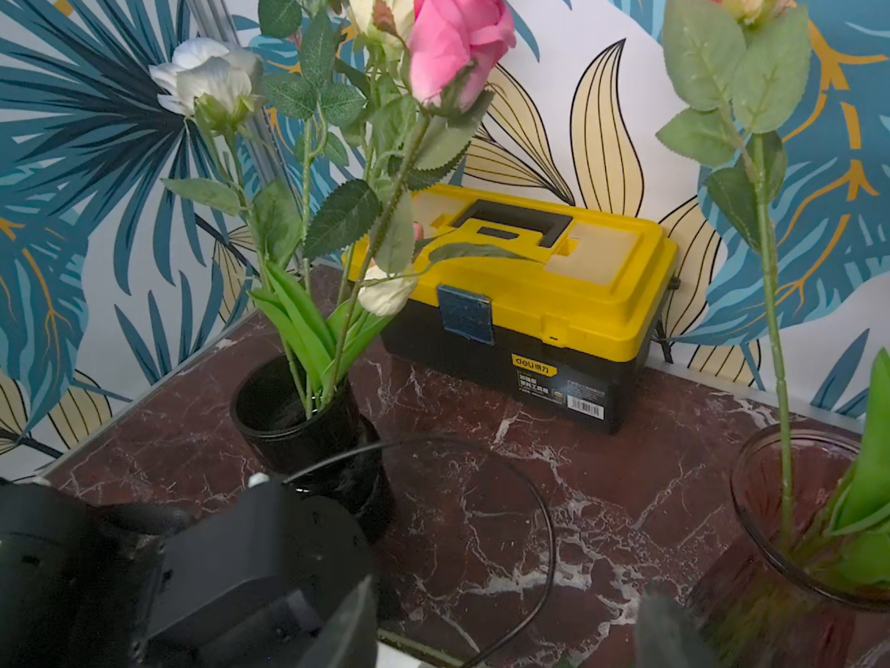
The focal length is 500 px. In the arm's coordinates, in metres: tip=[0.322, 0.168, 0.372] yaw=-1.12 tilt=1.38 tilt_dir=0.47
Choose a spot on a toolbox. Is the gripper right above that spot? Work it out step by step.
Toolbox: pixel (540, 289)
Spot straight below the gripper: below the picture
Error right in the picture ≈ 0.021 m
Error up in the picture ≈ 0.356 m
Picture right, in the arm's axes = (cos(yaw), sin(yaw)) = (cos(-1.12), sin(-1.12)) = (0.436, -0.900)
Picture up, in the arm's axes = (-sin(yaw), cos(yaw)) = (0.900, 0.436)
Move = error right * picture right + error up * picture up = 0.021 * (0.436, -0.900) + 0.356 * (0.900, 0.436) = (0.330, 0.136) m
Target = tip + move = (0.322, 0.168) + (0.330, 0.136) = (0.652, 0.304) m
Length of the move = sqrt(0.330^2 + 0.136^2) = 0.357 m
Lined up (within 0.02 m)? 0.357 >= 0.02, so no
